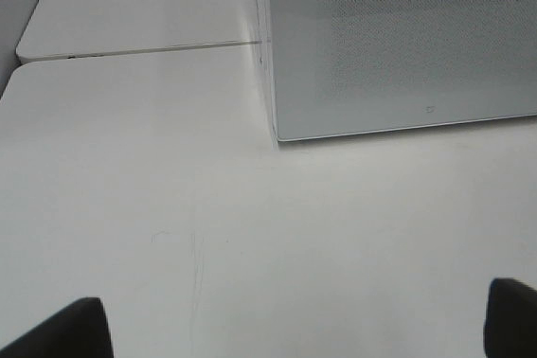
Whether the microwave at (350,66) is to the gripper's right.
yes

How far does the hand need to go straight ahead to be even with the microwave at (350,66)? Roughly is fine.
approx. 37 centimeters

